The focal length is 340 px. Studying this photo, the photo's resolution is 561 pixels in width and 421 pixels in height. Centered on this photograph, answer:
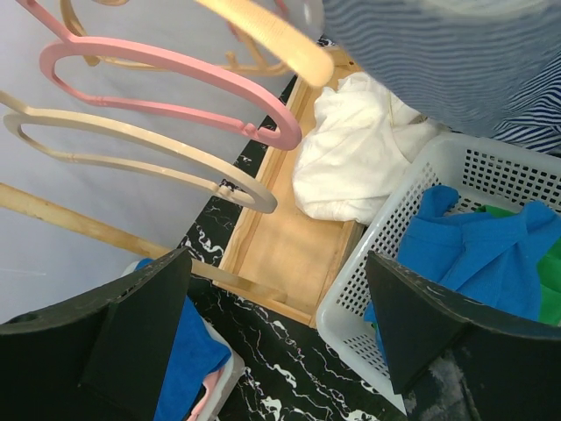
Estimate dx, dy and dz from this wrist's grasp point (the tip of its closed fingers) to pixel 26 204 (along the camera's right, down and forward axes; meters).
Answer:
(-0.202, -0.026, 0.121)

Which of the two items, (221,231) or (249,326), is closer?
(249,326)

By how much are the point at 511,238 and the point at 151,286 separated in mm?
377

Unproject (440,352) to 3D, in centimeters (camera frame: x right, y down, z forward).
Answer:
(3.8, 3.3, 8.2)

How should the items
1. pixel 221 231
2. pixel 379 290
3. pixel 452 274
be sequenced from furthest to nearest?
pixel 221 231, pixel 452 274, pixel 379 290

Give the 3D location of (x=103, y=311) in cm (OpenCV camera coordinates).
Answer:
(-4.1, 2.3, 7.9)

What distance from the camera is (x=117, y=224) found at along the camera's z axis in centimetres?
68.5

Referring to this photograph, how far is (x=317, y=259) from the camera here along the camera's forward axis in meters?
0.623

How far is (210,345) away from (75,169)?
37.8 cm

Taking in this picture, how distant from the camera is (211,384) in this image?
50.5cm

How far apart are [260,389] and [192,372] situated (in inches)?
5.52

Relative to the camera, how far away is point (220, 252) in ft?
2.455

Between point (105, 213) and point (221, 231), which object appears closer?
point (105, 213)

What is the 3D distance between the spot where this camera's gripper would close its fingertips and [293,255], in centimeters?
50.5

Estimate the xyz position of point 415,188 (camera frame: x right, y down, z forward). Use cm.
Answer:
(19.7, -3.8, 50.3)

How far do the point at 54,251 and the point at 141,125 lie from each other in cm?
27.9

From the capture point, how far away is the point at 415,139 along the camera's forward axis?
0.540m

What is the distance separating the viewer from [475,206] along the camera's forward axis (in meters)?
0.527

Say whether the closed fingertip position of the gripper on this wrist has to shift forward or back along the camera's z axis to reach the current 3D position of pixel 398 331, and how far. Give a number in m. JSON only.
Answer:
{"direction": "back", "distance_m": 0.039}

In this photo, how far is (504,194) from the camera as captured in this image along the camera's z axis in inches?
19.34

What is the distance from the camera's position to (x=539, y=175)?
1.408 feet

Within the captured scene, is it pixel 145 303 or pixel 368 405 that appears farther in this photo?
pixel 368 405

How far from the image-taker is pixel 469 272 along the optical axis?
354 mm

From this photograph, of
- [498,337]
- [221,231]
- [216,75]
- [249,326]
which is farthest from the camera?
[221,231]

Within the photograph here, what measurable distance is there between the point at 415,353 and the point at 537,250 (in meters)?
0.352

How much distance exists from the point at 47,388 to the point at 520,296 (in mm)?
392

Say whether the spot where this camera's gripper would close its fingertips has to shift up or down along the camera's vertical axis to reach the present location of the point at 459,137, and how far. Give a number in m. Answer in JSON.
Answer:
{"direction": "up", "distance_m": 0.126}
